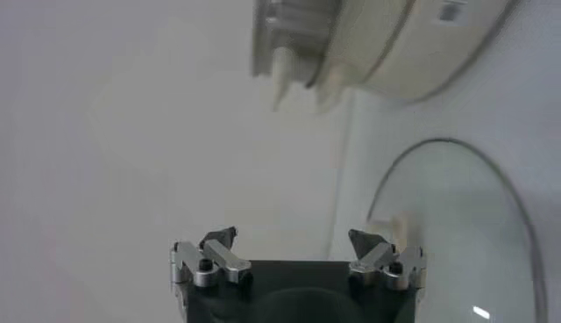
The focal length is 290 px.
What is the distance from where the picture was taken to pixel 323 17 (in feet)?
0.834

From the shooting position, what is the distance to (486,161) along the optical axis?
25.3 centimetres

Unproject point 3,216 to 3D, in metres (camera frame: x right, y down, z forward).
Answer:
(-0.569, 0.109, 0.585)

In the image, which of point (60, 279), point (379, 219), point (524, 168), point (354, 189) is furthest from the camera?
point (60, 279)

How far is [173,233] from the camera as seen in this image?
61.7 cm

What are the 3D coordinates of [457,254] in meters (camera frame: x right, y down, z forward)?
(0.167, 0.087, 0.272)

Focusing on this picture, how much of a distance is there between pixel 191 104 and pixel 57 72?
11.40 inches

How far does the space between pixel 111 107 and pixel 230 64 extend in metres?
0.271

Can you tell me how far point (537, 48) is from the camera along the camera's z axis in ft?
0.728

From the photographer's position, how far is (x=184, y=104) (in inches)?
24.68

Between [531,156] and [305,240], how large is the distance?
47.5cm

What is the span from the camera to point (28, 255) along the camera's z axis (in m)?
0.592

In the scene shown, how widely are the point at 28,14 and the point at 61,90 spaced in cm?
17.1

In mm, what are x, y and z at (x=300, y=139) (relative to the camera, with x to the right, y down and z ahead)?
(40, -52, 642)

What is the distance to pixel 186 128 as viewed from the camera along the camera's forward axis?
62.6cm

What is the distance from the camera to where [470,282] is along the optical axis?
25.4 centimetres

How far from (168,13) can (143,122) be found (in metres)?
0.246

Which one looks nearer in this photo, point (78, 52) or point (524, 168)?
point (524, 168)

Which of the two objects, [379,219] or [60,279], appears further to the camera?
[60,279]

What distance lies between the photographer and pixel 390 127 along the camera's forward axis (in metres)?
0.439

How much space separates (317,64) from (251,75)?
1.217 feet

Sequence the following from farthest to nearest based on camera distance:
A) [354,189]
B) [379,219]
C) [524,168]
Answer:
[354,189], [379,219], [524,168]

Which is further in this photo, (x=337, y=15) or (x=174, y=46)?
(x=174, y=46)
